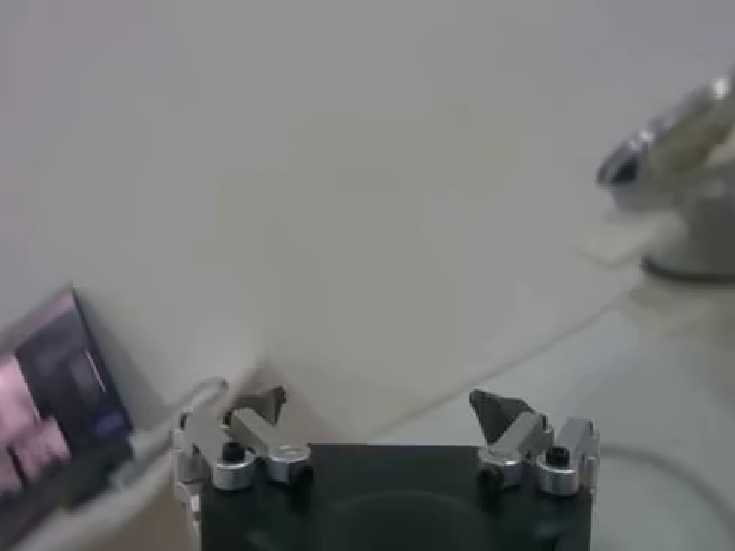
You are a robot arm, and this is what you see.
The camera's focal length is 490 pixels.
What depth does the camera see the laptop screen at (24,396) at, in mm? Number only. 794
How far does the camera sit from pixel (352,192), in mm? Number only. 681
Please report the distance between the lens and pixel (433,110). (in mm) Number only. 643
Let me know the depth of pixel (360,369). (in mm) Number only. 725
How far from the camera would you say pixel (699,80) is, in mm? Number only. 577
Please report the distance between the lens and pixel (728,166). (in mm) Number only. 247
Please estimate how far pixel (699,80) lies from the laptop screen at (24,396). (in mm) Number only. 1066
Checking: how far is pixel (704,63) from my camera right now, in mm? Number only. 572
